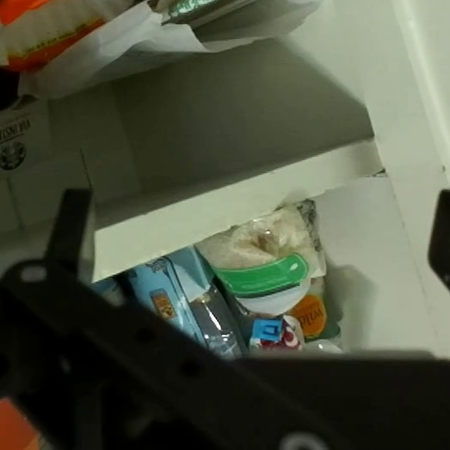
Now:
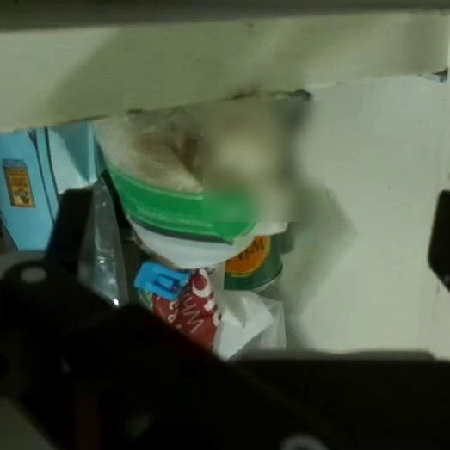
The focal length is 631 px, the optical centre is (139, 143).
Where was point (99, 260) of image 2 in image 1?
[223, 337]
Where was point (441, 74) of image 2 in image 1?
[382, 172]
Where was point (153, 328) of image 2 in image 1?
on the gripper
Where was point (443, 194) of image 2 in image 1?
on the gripper
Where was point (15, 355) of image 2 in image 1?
on the gripper
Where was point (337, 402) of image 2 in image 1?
on the gripper
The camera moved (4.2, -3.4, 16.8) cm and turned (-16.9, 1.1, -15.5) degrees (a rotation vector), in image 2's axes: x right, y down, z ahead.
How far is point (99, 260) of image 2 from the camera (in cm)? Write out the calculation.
Match in image 1: (223, 337)
Lens distortion: small
With the camera's turn undone = (223, 337) rotated by (16.9, -1.1, 15.5) degrees = (179, 160)
Disparity in y = 160 − 260 = -100 px
Pixels from centre = 160 − 143 = 17 px
Depth = (focal length × move down − pixels from centre × move ahead) / disparity = (631 × (-3.4) − 17 × 16.8) / (-100) = (-2145.4 − 285.6) / (-100) = -2431 / (-100) = 24.3 cm
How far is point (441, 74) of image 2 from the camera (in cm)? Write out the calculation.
Match in image 1: (382, 172)
Lens distortion: small
With the camera's turn undone = (382, 172) rotated by (16.9, -1.1, 15.5) degrees = (380, 50)
Disparity in x = 380 − 441 = -61 px
Pixels from centre = 380 − 139 = 241 px
Depth = (focal length × move right − pixels from centre × move ahead) / disparity = (631 × 4.2 − 241 × 16.8) / (-61) = (2650.2 − 4048.8) / (-61) = -1398.6 / (-61) = 22.9 cm
